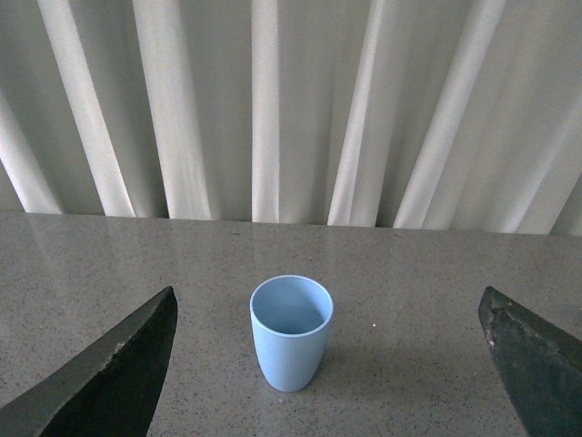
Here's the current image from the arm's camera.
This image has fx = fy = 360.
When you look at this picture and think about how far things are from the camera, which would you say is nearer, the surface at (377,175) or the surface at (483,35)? surface at (483,35)
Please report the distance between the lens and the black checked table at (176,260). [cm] no black checked table in this image
